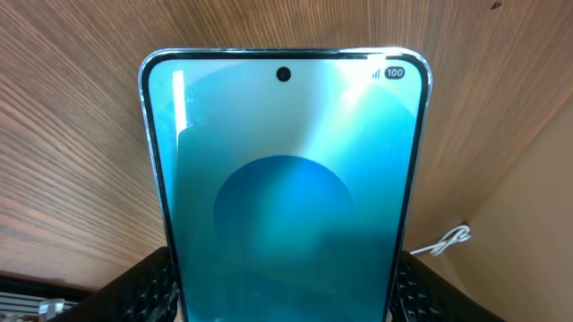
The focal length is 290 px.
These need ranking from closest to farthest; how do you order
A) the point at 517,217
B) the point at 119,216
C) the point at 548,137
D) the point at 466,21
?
the point at 466,21 → the point at 119,216 → the point at 548,137 → the point at 517,217

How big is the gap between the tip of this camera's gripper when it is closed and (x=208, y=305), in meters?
0.03

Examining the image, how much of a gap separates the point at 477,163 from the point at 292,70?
0.50m

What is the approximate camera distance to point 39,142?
0.683 ft

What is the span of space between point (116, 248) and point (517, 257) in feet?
2.45

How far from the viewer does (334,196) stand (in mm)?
80

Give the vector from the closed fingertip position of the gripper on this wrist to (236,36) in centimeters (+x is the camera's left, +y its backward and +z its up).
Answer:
(3.2, -9.1, 11.5)

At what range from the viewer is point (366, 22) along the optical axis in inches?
8.05

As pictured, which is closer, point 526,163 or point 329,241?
point 329,241

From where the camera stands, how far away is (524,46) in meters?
0.27

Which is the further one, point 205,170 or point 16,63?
point 16,63

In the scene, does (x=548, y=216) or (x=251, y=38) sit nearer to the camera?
(x=251, y=38)

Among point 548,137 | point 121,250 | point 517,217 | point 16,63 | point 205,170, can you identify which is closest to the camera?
point 205,170

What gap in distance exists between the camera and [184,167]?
78mm

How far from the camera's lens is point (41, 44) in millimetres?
159

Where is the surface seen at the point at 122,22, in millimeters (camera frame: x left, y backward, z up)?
(93, -162, 78)

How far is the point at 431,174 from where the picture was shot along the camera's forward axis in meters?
0.45

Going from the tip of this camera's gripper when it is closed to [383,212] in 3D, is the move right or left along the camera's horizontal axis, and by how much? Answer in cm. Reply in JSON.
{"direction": "right", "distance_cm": 2.8}

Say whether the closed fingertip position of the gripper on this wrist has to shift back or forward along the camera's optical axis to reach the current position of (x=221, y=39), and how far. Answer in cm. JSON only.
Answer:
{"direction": "forward", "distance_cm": 9.0}

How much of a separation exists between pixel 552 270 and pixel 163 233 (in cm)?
67.3

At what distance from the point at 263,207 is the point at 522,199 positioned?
2.084 ft

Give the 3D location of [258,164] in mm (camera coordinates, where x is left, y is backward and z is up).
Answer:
(8, -78, -1)

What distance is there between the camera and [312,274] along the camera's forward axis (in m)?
0.09

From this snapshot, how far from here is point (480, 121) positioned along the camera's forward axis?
0.36 m

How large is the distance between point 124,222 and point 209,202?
28.8 cm

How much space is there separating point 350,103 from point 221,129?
33mm

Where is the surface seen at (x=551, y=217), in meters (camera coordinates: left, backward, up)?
(-0.446, -0.485, -0.095)
